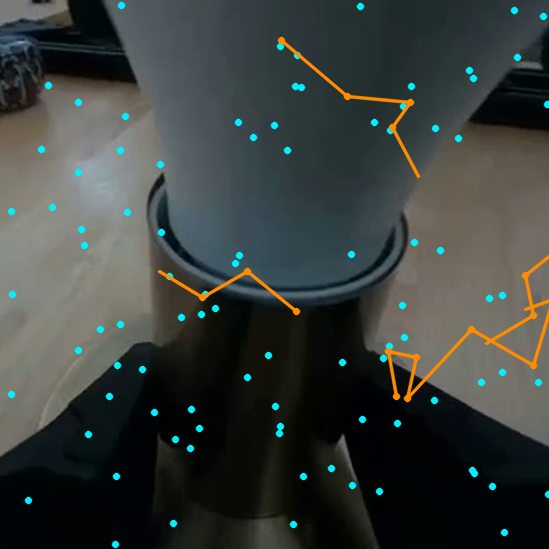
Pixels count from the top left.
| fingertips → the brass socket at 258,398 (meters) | 0.036 |
